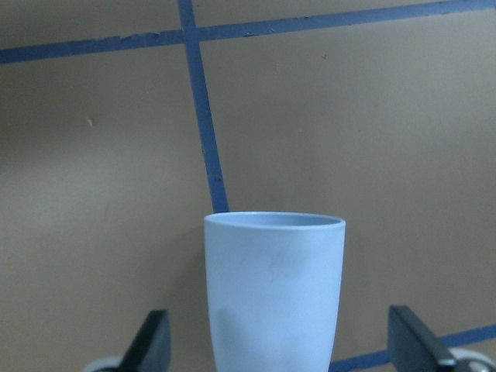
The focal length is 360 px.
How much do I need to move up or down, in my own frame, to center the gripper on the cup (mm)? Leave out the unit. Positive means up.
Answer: +21
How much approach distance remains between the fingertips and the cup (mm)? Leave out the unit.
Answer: 12
